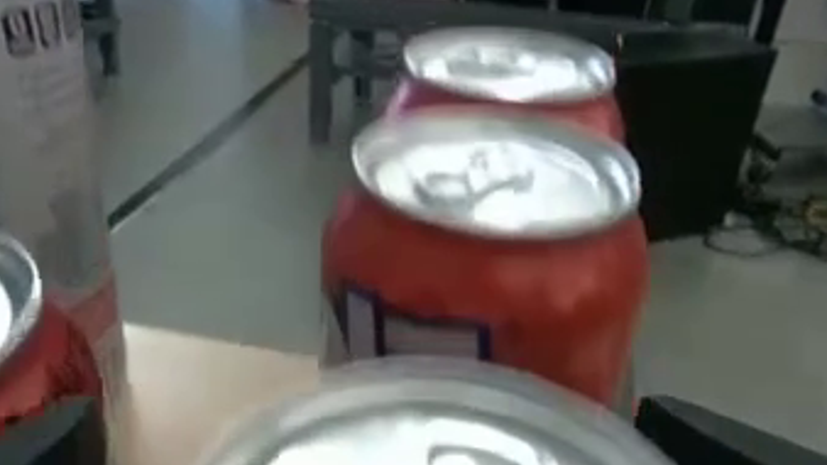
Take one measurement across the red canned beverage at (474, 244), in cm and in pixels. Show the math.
Actual size ≈ 5.9 cm
Endpoints: (331, 220), (647, 275)
Size in the image = √((647 - 331)² + (275 - 220)²) = 321 px
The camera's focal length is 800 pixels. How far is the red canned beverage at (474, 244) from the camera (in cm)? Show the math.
Depth = focal length × actual size / size in the image = 800 × 5.9 / 321 = 14.7 cm
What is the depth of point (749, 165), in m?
2.620
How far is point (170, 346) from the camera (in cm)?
30.2
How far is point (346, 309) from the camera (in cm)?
15.2
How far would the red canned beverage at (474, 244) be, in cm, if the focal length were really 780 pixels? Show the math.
Depth = focal length × actual size / size in the image = 780 × 5.9 / 321 = 14.3 cm
